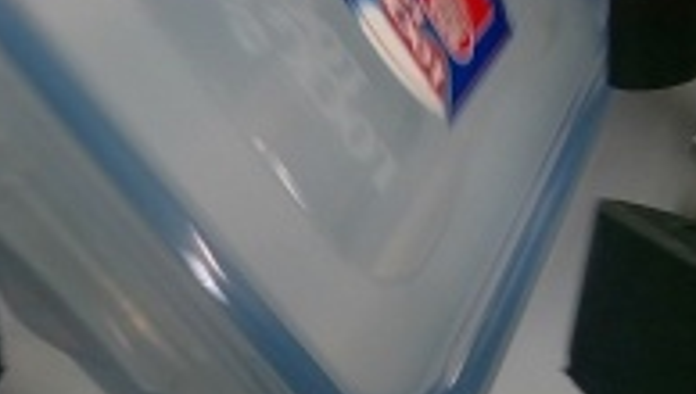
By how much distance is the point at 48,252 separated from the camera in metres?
0.093

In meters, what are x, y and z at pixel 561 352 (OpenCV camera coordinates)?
(0.048, 0.036, 0.185)

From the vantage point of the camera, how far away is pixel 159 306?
3.55 inches

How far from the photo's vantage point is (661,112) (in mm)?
267

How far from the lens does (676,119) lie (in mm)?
270

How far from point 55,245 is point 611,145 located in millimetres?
188

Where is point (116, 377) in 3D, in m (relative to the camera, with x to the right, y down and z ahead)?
(-0.036, 0.028, 0.116)

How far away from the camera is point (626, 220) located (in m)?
0.104

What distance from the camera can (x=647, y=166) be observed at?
0.247 metres

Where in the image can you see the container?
(227, 137)

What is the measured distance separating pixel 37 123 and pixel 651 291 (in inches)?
2.88

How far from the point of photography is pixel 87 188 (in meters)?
0.084

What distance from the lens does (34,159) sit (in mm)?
84
